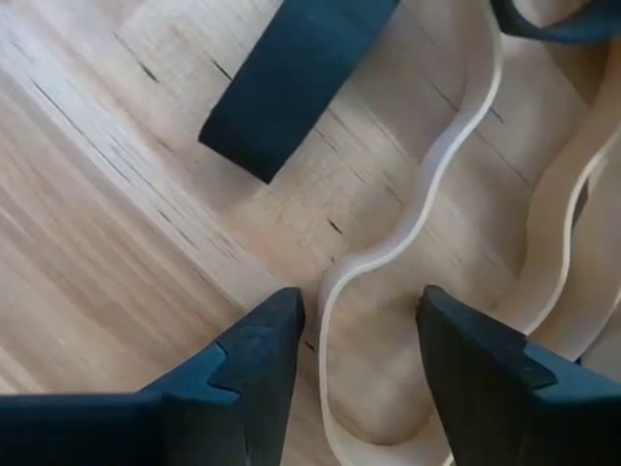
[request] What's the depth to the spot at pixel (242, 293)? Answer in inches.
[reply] approximately 4.1 inches
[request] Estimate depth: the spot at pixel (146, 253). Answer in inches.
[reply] approximately 4.0 inches
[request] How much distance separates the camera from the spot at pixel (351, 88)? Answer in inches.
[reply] approximately 3.9 inches
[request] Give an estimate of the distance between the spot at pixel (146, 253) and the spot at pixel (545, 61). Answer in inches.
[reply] approximately 4.2 inches
